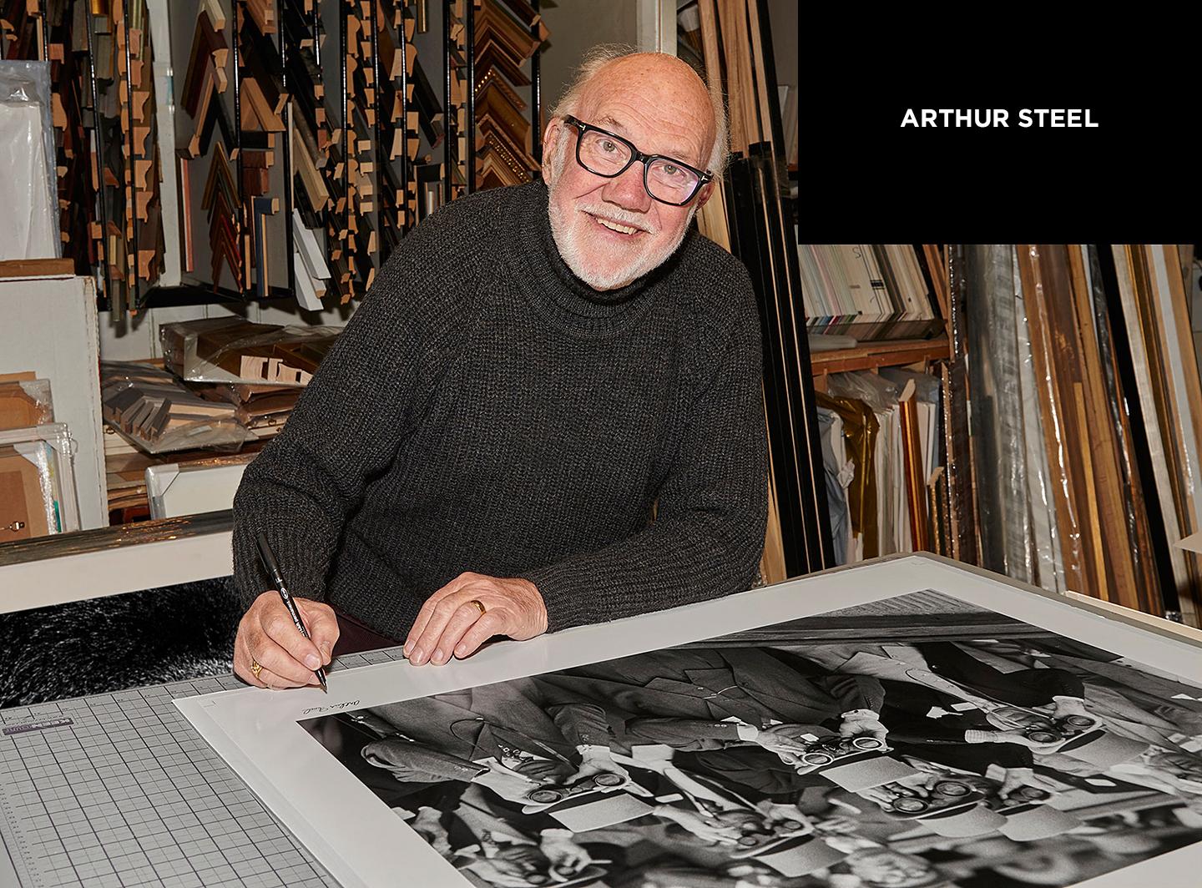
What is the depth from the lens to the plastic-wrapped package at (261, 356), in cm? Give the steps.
Opposite edges: (159, 339), (333, 346)
Physical span across the view ~ 34.8 cm
Apparent span = sqrt((333 - 159)**2 + (346 - 339)**2) = 174 px
Focal length ~ 1220 px
Depth = focal length * physical span / apparent span = 1220 * 34.8 / 174 = 244.0 cm
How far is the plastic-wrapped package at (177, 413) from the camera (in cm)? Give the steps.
Opposite edges: (101, 362), (255, 439)
Physical span across the view ~ 33.1 cm
Apparent span = sqrt((255 - 101)**2 + (439 - 362)**2) = 172 px
Depth = focal length * physical span / apparent span = 1220 * 33.1 / 172 = 234.8 cm
